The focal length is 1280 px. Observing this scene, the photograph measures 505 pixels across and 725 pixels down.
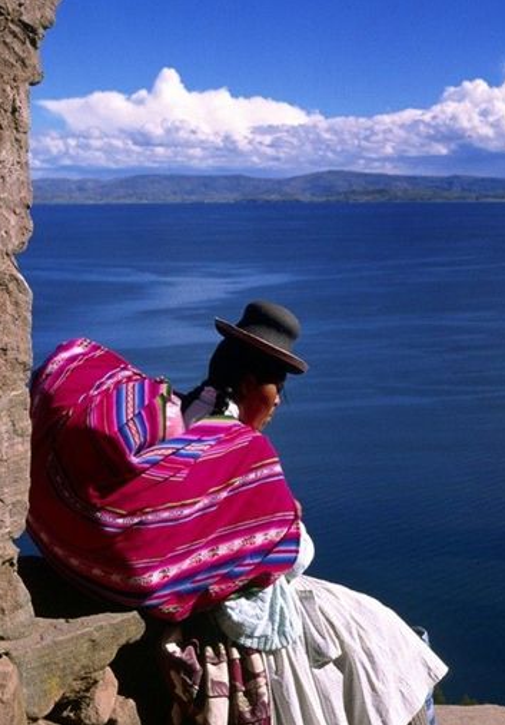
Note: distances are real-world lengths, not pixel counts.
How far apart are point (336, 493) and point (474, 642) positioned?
570cm

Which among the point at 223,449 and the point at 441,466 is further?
the point at 441,466

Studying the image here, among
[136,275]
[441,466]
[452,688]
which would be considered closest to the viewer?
[452,688]

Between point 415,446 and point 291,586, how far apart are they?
21.4 m

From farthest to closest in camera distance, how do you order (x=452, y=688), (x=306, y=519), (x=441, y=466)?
1. (x=441, y=466)
2. (x=306, y=519)
3. (x=452, y=688)

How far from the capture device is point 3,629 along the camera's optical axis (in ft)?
11.0

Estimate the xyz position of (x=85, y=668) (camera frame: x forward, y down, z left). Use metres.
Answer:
(3.50, 0.83, 0.46)

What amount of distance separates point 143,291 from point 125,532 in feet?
152

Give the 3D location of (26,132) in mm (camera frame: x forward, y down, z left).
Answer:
(3359, -595, 586)

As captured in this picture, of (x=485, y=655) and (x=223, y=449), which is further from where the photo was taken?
(x=485, y=655)

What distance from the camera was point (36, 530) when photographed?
3782 millimetres

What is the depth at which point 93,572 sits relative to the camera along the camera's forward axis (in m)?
3.70

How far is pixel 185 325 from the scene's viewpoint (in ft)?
124

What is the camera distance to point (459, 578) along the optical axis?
60.3 ft

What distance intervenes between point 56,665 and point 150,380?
0.96 meters

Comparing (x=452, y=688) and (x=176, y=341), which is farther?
(x=176, y=341)

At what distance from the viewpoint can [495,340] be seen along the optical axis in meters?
39.1

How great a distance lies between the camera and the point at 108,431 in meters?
3.69

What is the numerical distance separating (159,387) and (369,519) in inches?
671

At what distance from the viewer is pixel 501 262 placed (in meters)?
70.0

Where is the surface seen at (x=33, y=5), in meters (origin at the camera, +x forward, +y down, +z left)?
(3.32, -0.91, 0.56)

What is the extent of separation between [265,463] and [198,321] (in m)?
35.2

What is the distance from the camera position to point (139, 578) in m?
3.65
